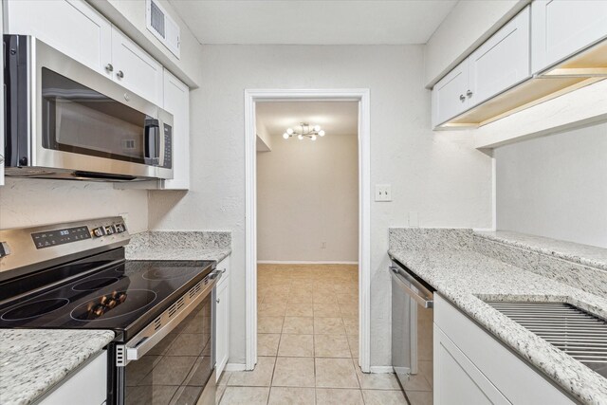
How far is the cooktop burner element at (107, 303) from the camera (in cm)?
116.5
